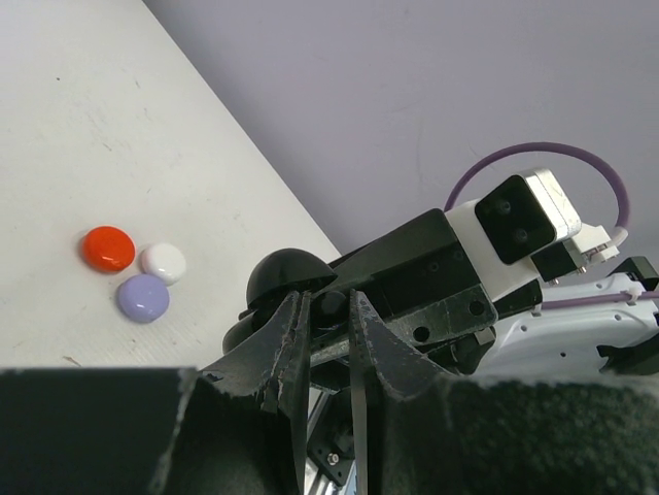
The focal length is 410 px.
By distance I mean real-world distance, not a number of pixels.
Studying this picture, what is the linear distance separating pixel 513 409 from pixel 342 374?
203mm

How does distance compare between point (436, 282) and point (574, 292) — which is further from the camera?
point (574, 292)

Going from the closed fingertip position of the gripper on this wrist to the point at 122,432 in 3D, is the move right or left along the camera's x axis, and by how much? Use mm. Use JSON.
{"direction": "left", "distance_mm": 16}

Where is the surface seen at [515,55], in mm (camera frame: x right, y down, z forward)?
(275, -291, 592)

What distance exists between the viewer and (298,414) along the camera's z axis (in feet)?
0.286

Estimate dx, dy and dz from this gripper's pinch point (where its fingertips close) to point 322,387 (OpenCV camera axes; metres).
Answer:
(-0.004, 0.054, 0.066)

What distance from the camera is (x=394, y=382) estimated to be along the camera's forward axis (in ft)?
0.227

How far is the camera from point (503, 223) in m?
0.222

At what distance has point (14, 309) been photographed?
12.92 inches

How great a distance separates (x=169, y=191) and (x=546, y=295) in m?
0.454

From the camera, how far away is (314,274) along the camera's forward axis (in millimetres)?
158

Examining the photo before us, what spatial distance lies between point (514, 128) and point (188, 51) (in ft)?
1.927

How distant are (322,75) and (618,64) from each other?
0.439 metres

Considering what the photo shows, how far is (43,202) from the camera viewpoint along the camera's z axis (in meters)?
0.389

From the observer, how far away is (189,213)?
53.1cm

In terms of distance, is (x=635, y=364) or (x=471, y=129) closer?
(x=635, y=364)

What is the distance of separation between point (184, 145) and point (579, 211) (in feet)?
2.058

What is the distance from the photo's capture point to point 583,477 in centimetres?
2.8

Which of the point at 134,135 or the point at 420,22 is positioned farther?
the point at 420,22

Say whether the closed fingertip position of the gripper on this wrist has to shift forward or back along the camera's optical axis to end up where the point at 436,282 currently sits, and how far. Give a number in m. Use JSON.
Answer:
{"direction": "forward", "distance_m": 0.076}

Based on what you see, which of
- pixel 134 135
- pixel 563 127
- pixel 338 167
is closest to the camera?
pixel 134 135

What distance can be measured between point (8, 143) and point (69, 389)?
1.573 feet

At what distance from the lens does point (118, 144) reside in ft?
1.631

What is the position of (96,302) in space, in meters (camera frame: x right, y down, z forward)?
(-0.222, 0.049, 0.381)

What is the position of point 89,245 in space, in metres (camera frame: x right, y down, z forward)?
(-0.233, -0.005, 0.388)

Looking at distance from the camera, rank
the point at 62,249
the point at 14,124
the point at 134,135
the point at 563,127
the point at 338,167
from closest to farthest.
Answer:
the point at 62,249, the point at 14,124, the point at 134,135, the point at 563,127, the point at 338,167

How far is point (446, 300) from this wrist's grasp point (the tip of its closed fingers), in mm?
84
